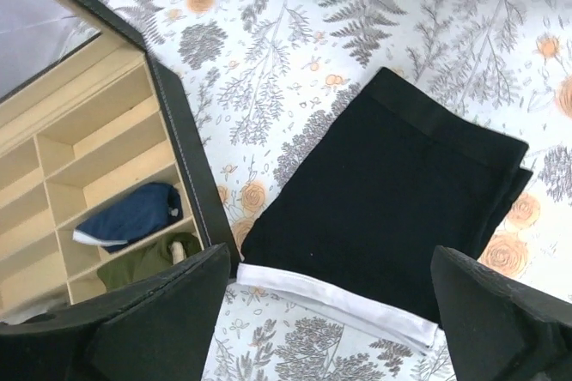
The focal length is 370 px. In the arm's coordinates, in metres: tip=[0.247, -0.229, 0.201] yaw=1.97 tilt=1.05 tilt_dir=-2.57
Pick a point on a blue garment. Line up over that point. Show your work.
Blue garment: pixel (148, 210)
Going straight down, the gripper lands at: (390, 261)
Gap right in the picture ≈ -0.224 m
Gap up in the picture ≈ 0.049 m
Picture right, in the arm's axes = (cos(yaw), sin(yaw)) = (cos(1.97), sin(1.97)) = (-0.389, 0.921)
Picture up, in the arm's axes = (-sin(yaw), cos(yaw)) = (-0.921, -0.389)
Move = gap right × picture right + gap up × picture up = -0.224 × (-0.389, 0.921) + 0.049 × (-0.921, -0.389) = (0.042, -0.225) m
Goal = tip + move = (0.247, -0.229) + (0.042, -0.225) = (0.289, -0.454) m
Distance to move = √(0.042² + (-0.225)²) = 0.229 m
Lined up to begin with (within 0.02 m)? 0.229 ≥ 0.02, so no
